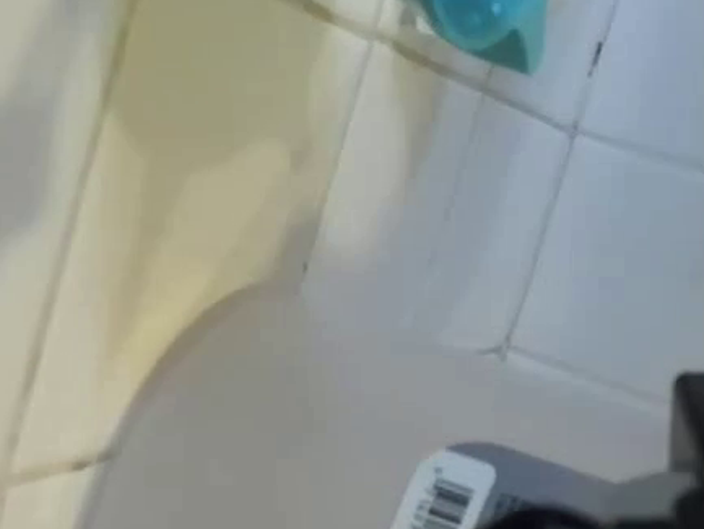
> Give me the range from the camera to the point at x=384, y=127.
Approximately 36.8 cm
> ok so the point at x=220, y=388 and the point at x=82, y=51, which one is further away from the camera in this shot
The point at x=220, y=388
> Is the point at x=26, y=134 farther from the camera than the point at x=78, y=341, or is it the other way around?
The point at x=78, y=341
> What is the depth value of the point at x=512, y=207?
Approximately 52.8 cm
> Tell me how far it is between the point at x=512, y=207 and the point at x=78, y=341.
Approximately 29.9 cm
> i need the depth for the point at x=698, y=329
Approximately 57.6 cm
